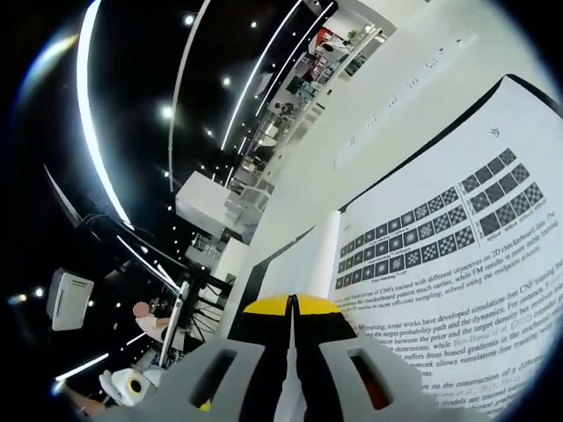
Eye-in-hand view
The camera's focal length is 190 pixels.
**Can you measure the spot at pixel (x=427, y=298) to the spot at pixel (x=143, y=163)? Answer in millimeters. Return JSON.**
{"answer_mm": 3899}

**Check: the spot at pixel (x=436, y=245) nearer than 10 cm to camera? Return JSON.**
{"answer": true}

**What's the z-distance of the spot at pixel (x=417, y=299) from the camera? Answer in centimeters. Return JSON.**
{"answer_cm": 5.8}

